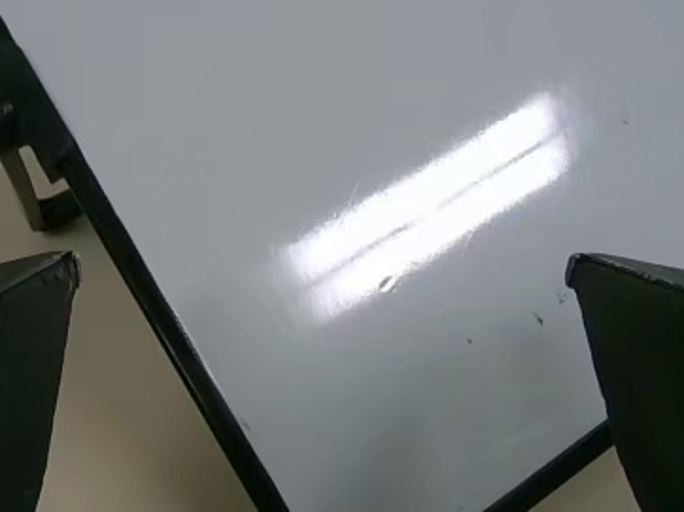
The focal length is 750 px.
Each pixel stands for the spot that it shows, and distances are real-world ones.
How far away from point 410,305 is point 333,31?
0.06 metres

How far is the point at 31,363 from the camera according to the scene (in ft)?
0.27

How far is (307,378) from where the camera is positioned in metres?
0.14

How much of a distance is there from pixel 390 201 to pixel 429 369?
0.116 ft

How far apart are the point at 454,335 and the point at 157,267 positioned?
0.195ft

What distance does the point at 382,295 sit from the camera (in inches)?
5.91

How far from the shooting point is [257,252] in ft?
0.49

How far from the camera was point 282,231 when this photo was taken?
0.15 meters

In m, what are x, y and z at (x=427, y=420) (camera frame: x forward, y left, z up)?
(0.144, -0.016, -0.031)

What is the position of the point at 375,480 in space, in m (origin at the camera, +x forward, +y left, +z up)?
(0.139, -0.006, -0.041)

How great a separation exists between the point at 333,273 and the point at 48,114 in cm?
6.2

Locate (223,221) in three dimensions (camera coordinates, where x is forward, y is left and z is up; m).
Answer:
(0.149, 0.024, 0.007)

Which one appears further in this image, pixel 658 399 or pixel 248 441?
pixel 248 441

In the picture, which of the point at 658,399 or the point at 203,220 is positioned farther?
the point at 203,220

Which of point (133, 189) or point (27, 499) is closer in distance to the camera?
point (27, 499)

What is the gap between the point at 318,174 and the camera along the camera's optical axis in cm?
15.6

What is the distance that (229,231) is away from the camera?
0.15 m

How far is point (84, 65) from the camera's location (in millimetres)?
152

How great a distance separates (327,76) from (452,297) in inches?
2.16

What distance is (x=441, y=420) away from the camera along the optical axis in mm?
144

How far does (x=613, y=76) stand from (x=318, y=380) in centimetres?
9.9
